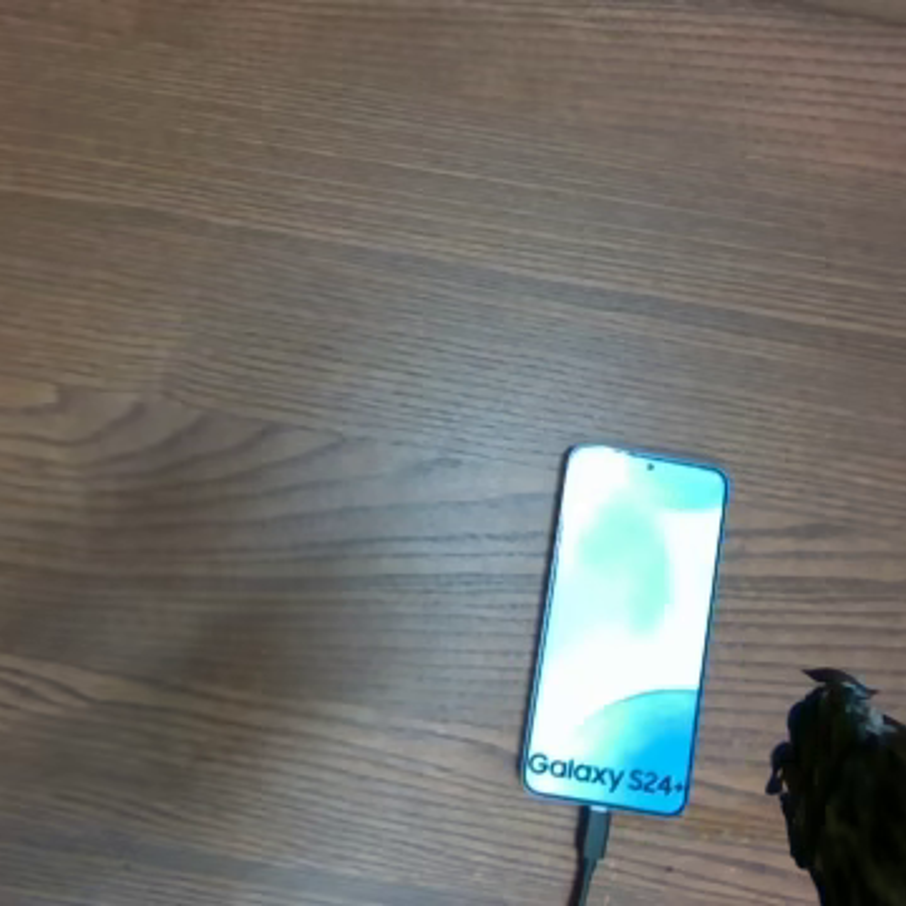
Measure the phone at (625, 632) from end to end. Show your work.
Physical size ≈ 15.7 cm
Edge pixels: (602, 804), (650, 455)
Size in pixels = √((650 − 602)² + (804 − 455)²) = 352 px
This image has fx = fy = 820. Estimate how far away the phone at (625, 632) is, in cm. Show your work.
Depth = focal length × physical size / size in pixels = 820 × 15.7 / 352 = 36.6 cm
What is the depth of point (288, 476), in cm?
37.5
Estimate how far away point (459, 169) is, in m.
0.39
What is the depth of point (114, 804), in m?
0.36
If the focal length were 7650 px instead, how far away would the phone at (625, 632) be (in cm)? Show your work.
Depth = focal length × physical size / size in pixels = 7650 × 15.7 / 352 = 341.2 cm
